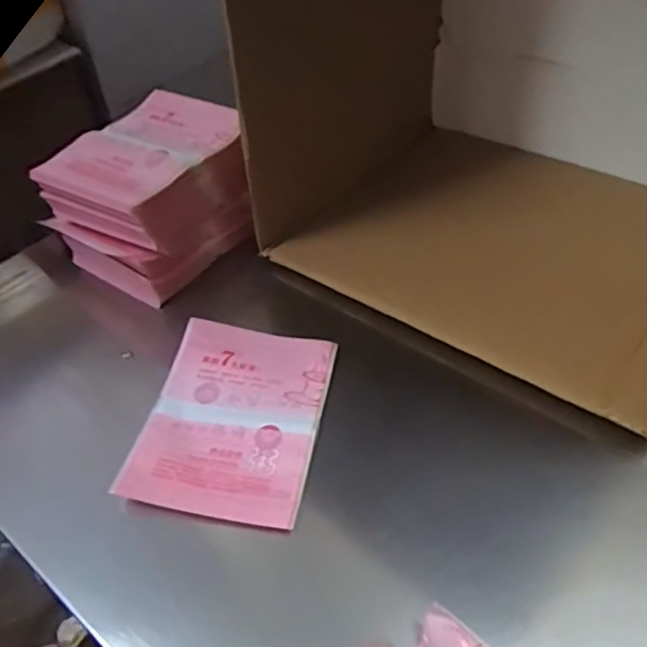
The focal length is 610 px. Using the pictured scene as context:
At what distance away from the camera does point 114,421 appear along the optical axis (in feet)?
1.757

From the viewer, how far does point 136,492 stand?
1.330ft

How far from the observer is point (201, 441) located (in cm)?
43.9

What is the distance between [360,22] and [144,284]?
0.969 ft

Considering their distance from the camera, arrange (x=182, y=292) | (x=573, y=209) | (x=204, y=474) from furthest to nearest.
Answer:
1. (x=573, y=209)
2. (x=182, y=292)
3. (x=204, y=474)

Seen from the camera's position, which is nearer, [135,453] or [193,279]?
[135,453]

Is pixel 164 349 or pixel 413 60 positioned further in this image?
pixel 413 60

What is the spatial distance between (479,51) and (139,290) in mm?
460

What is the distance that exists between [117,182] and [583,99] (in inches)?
20.37

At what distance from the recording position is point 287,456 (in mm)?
428

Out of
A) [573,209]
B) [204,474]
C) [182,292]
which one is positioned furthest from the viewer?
[573,209]

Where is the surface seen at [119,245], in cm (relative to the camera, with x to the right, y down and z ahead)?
(-17.5, -6.7, 52.3)

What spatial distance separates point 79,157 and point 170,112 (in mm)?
95

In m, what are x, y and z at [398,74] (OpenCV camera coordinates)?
(0.079, -0.264, 0.645)

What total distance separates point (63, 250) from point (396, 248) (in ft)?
1.040

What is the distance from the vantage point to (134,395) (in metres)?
0.525

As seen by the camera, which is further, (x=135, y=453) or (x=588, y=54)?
(x=588, y=54)

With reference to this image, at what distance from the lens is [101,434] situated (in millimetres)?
540

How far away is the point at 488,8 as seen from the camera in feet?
2.122

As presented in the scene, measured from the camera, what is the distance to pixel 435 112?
73.6 cm

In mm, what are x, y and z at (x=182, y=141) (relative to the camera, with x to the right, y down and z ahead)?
(-132, -170, 568)

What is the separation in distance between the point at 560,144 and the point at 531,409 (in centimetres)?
39.7

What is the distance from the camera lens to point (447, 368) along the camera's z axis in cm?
49.1
